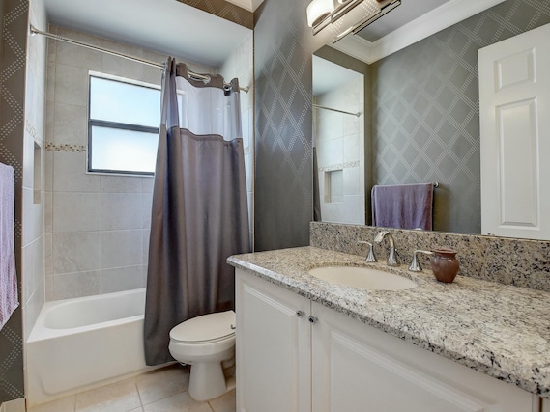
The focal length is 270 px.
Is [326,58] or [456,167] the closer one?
[456,167]

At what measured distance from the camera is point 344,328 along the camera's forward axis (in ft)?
2.59

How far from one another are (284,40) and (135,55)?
1436 millimetres

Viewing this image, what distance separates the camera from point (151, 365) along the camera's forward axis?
1.81 m

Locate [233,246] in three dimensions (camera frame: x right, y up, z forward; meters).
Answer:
(-0.32, -0.31, 2.11)

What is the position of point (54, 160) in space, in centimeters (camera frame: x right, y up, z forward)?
(-173, 36, 211)

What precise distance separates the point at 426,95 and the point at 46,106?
102 inches

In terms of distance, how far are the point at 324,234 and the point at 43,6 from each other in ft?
8.02

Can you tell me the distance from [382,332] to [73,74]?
2780 millimetres

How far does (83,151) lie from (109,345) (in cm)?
152

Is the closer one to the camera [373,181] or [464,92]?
[464,92]

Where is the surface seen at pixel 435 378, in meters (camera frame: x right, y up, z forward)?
(0.34, -0.37, 0.59)

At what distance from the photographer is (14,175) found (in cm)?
133

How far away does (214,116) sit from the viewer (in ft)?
6.87

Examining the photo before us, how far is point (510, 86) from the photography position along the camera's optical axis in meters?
0.91

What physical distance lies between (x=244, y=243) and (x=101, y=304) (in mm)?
1307

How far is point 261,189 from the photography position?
2.16 m

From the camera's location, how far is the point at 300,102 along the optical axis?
1.77 meters

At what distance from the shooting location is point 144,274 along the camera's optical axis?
8.10 ft

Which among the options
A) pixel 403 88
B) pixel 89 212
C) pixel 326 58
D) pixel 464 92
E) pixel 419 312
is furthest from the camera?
pixel 89 212

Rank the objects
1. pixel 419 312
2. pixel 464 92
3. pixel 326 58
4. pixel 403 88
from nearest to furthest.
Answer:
pixel 419 312
pixel 464 92
pixel 403 88
pixel 326 58

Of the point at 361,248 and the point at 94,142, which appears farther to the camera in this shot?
the point at 94,142

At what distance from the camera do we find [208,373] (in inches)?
63.8
